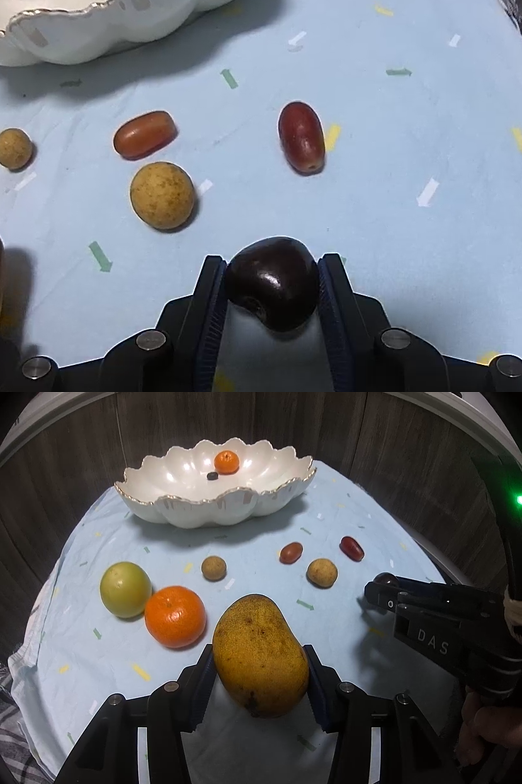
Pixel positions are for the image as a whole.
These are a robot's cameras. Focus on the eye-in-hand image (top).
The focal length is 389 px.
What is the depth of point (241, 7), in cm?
24.3
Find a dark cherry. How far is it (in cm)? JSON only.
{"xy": [273, 284], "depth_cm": 10.6}
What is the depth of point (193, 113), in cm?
19.0
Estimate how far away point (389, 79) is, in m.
0.192
